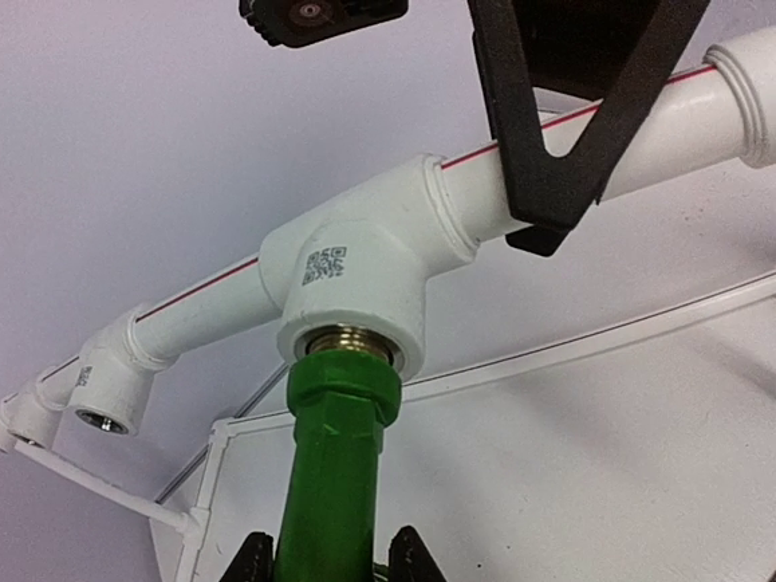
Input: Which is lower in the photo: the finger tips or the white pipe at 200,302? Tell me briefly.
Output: In the photo, the finger tips appear lower than the white pipe at 200,302.
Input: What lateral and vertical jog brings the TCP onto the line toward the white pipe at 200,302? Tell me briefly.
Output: That's 5.3 centimetres to the left and 1.7 centimetres up.
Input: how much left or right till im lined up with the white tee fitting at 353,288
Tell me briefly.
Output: Should be 0.3 centimetres to the right.
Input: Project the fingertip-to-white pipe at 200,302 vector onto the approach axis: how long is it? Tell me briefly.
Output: Estimated 9.5 centimetres.
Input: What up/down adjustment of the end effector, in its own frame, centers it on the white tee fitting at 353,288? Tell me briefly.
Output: It's 4.7 centimetres up.
